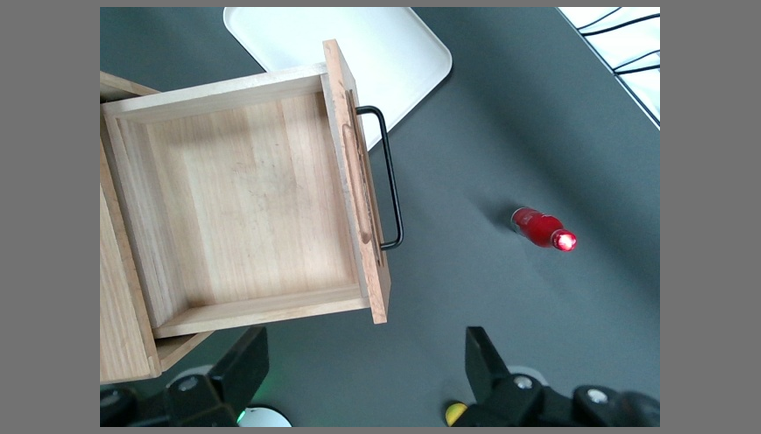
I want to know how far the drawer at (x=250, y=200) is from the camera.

Around 46.2 centimetres.

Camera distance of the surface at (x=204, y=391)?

Around 9.2 centimetres.

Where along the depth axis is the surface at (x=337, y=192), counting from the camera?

Around 45.3 centimetres.

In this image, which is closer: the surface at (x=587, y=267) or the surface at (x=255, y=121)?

The surface at (x=255, y=121).

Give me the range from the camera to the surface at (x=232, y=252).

Around 47.2 centimetres.

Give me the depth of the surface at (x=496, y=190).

Around 63.5 centimetres.

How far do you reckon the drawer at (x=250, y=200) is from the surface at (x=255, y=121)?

Around 10.7 centimetres.

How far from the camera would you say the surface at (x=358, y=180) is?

Around 36.8 centimetres.

